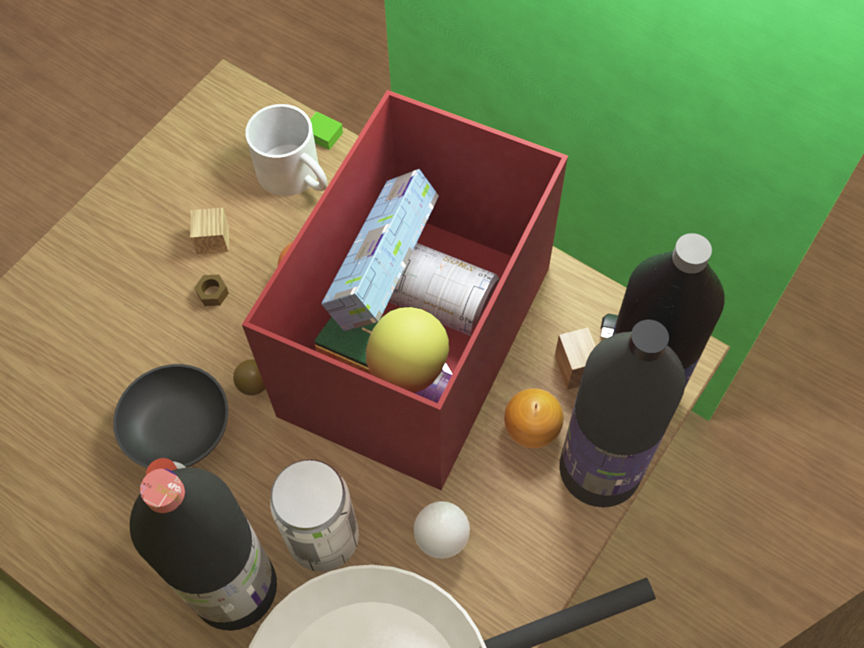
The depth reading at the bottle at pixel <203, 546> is 84.2 cm.
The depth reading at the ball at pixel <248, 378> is 114.0 cm.
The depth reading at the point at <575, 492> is 110.0 cm.
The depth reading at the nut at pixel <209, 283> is 122.9 cm.
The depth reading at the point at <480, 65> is 169.5 cm.
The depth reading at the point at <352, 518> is 102.1 cm.
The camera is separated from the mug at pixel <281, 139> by 131.4 cm.
